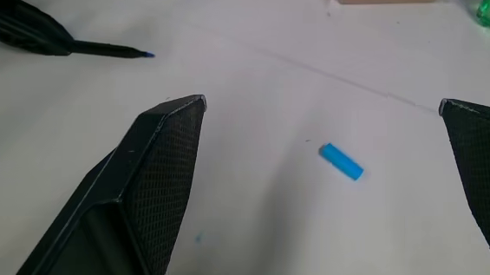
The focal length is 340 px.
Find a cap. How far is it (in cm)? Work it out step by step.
Pixel: (341, 162)
Edge pixels: (322, 146), (361, 176)
Apparent size = √((361 − 322)² + (176 − 146)²) = 49 px
Real size ≈ 3.5 cm
Depth = focal length × real size ÷ apparent size = 340 × 3.5 ÷ 49 = 24.3 cm
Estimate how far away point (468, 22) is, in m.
0.505
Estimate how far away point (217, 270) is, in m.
0.186
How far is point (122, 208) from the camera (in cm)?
5.8
